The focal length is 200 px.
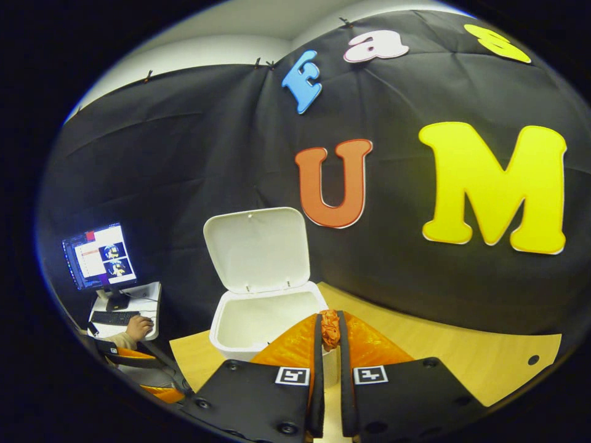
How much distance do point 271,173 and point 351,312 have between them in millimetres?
718

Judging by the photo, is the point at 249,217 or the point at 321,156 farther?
the point at 321,156

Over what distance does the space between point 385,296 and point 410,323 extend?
0.471 feet

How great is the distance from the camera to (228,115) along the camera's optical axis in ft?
2.892

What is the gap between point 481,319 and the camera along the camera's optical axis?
10.71 inches

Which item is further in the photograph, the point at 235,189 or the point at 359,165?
the point at 235,189

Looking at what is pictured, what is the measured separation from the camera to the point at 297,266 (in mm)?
396

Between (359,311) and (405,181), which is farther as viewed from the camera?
(359,311)

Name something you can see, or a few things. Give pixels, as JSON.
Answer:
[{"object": "keyboard", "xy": [113, 317]}, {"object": "monitor", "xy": [98, 255]}]

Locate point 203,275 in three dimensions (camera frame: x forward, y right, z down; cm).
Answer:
(97.6, -52.6, 33.2)

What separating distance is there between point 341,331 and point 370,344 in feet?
0.075

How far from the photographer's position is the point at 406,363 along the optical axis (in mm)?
53

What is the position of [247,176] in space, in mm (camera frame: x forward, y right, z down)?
(953, -250, -257)

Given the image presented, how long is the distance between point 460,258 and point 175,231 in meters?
1.199

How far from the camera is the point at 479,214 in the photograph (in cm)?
26.7

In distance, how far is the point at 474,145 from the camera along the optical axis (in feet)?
0.802

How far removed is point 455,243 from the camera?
325 mm

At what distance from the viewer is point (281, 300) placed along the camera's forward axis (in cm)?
40.6
